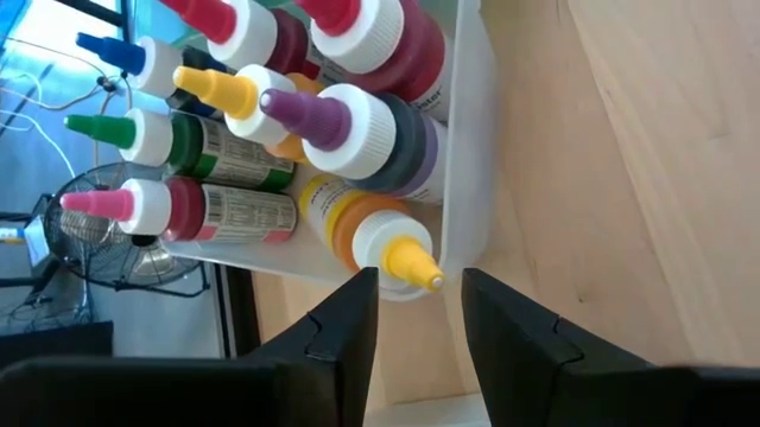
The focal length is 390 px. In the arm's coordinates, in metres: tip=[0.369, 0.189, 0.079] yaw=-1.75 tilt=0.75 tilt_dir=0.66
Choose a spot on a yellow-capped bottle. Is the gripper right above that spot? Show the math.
Yellow-capped bottle: pixel (379, 242)
Going straight down, the gripper lands at: (433, 283)
Gap right in the image ≈ -0.024 m
Gap up in the image ≈ 0.013 m
Image right, in the arm's axes = (cos(yaw), sin(yaw)) = (cos(-1.75), sin(-1.75)) = (-0.178, -0.984)
Image up, in the arm's axes = (-sin(yaw), cos(yaw)) = (0.984, -0.178)
Move = gap right × image right + gap up × image up = -0.024 × (-0.178, -0.984) + 0.013 × (0.984, -0.178) = (0.017, 0.021) m
Goal = tip + move = (0.369, 0.189) + (0.017, 0.021) = (0.386, 0.210) m
Distance to move = √(0.017² + 0.021²) = 0.027 m
Lined up (within 0.02 m)? 0.027 ≥ 0.02, so no
